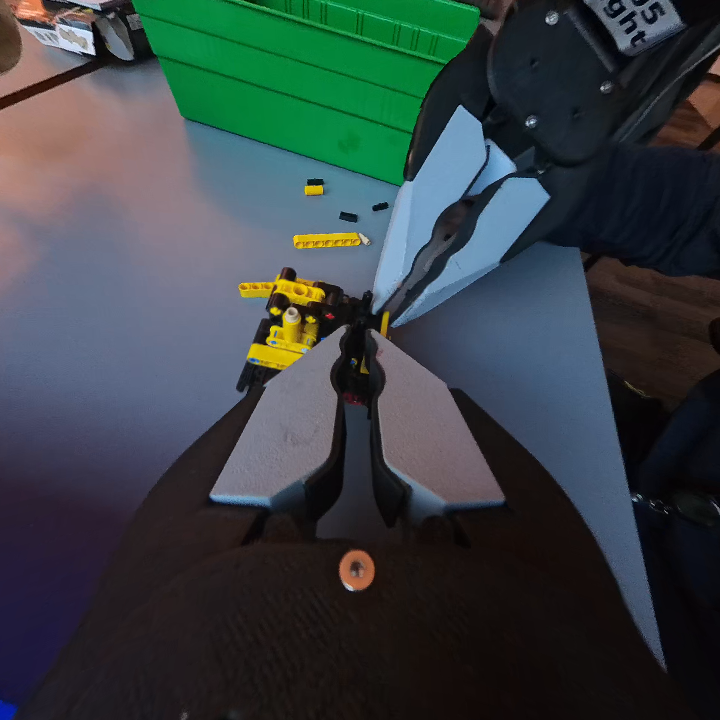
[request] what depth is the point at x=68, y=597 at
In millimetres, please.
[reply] 124 millimetres
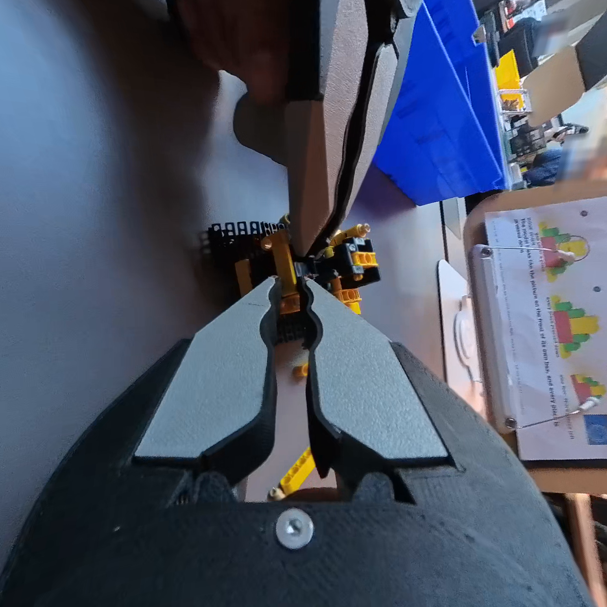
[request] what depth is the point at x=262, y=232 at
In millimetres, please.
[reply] 172 millimetres
